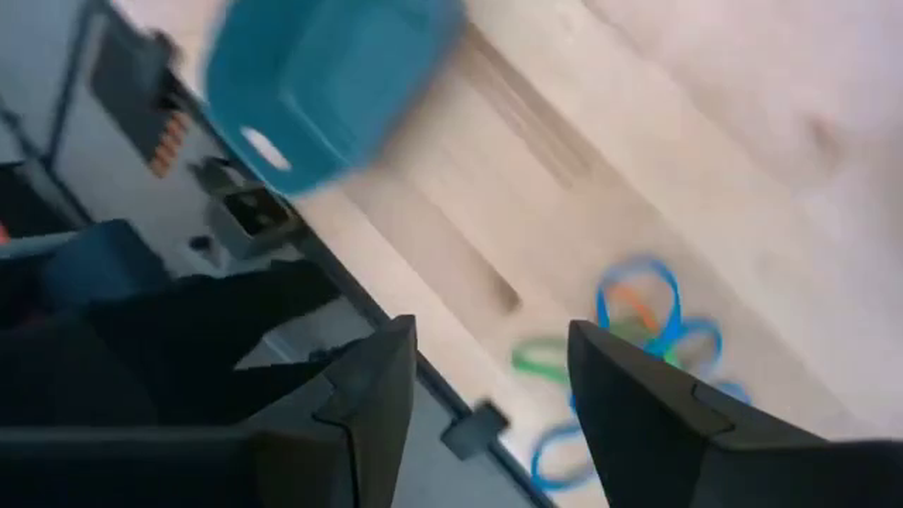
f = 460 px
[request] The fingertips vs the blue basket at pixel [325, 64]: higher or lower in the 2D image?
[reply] lower
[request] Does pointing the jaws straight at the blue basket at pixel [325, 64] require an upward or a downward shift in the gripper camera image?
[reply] up
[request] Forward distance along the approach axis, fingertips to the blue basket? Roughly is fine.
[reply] 224 mm
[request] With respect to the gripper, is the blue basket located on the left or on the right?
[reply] left
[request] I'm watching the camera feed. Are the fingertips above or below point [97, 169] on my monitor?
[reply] below
